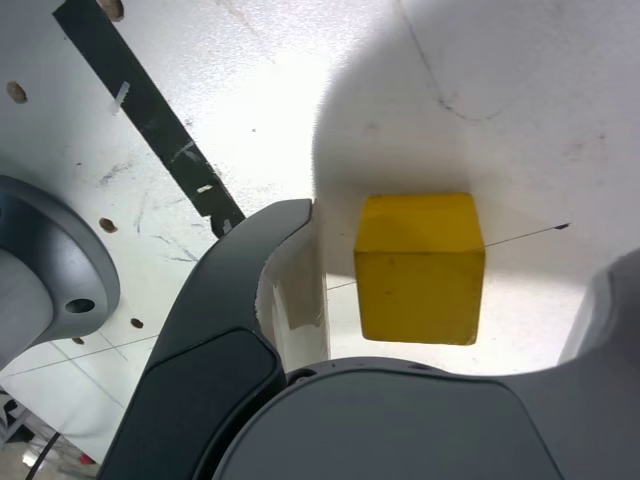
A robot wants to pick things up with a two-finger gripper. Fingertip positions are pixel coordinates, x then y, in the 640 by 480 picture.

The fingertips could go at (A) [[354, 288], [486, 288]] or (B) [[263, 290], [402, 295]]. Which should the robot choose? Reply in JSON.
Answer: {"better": "A", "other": "finger_hits_object"}

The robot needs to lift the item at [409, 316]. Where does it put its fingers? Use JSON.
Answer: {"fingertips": [[337, 249], [503, 251]]}

